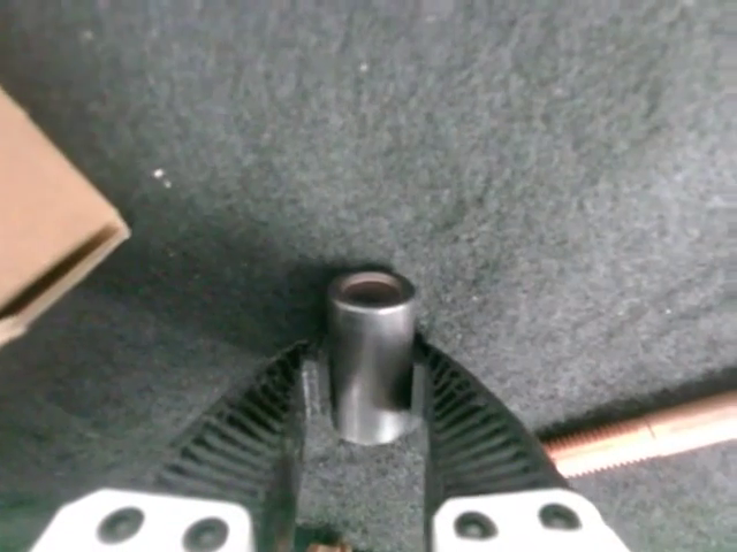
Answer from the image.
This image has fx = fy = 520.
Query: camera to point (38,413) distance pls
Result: 130 millimeters
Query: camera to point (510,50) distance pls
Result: 87 millimeters
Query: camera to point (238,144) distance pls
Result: 97 millimeters
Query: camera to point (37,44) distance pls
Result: 88 millimeters
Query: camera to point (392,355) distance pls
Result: 108 millimeters
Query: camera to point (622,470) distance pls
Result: 132 millimeters
